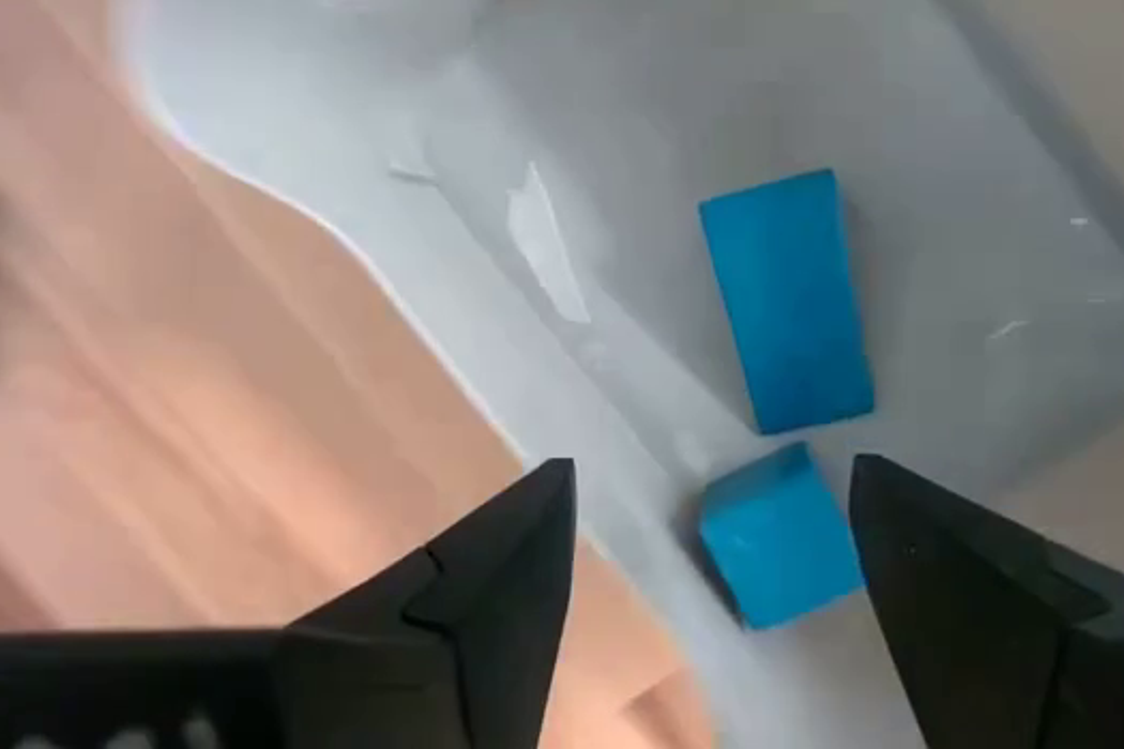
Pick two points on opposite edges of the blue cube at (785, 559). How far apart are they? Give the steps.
Physical size ≈ 3.9 cm
Endpoints: (740, 467), (810, 611)
Apparent size = √((810 - 740)² + (611 - 467)²) = 160 px
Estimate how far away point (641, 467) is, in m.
0.194
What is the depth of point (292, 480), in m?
0.205
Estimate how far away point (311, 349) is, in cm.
19.8
